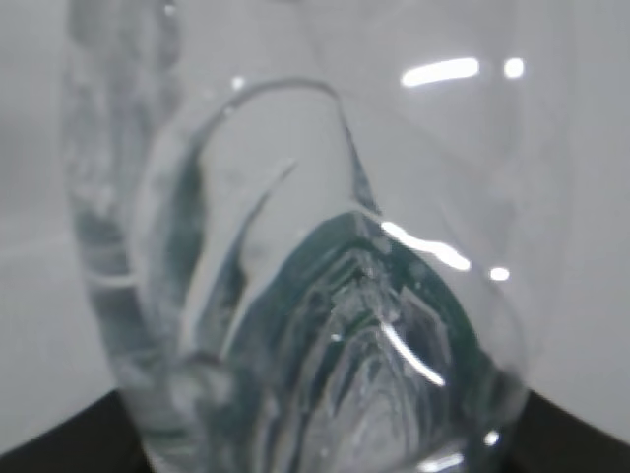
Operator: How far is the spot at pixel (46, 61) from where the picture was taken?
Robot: about 0.203 meters
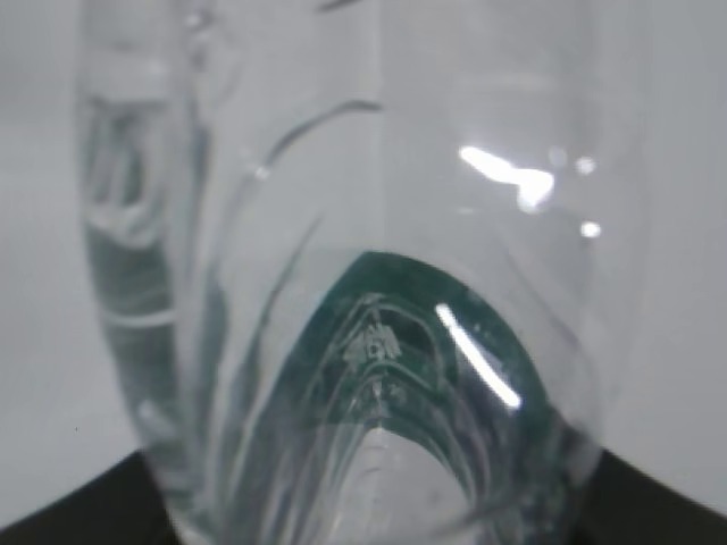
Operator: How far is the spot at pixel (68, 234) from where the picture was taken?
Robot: about 0.223 meters
